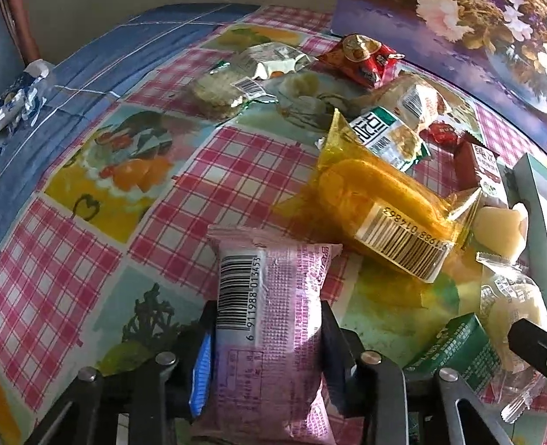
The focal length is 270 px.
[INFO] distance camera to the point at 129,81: 241 mm.
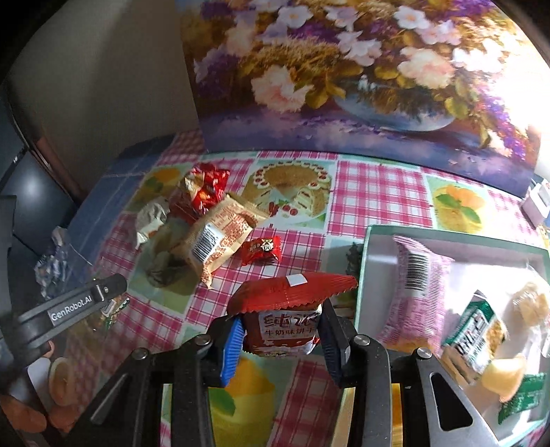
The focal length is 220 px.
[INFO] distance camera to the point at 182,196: 274 mm.
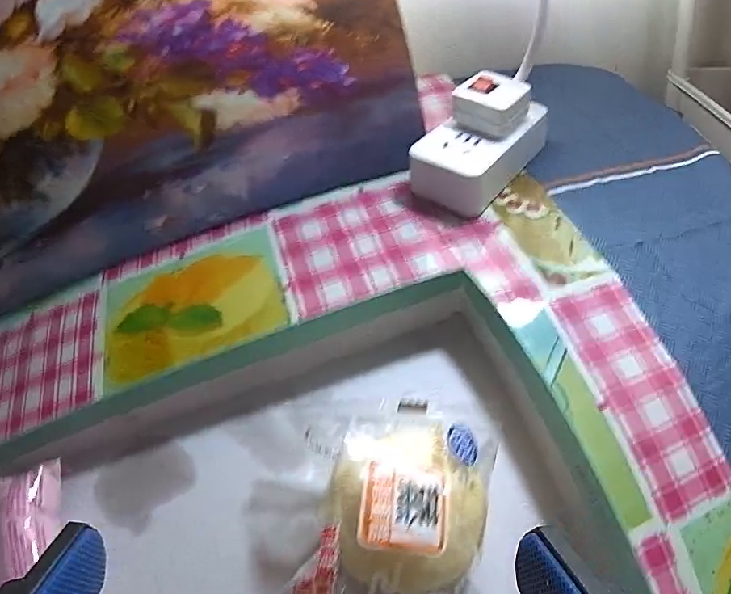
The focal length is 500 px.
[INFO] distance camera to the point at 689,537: 158 mm.
